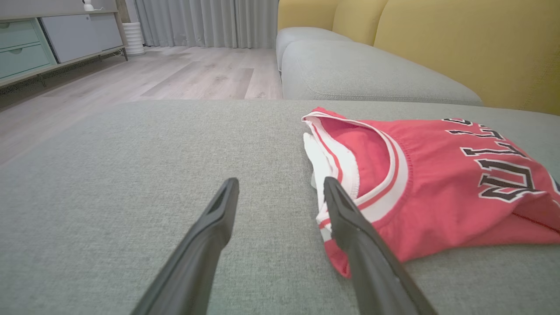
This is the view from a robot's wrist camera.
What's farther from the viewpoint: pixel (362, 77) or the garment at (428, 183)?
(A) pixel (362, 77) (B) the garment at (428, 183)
(A)

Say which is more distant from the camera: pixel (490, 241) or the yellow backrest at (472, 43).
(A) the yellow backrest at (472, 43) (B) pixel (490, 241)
(A)

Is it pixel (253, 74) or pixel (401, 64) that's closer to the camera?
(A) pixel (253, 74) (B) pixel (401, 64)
(B)

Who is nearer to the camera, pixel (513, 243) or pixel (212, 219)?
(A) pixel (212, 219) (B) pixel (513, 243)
(A)

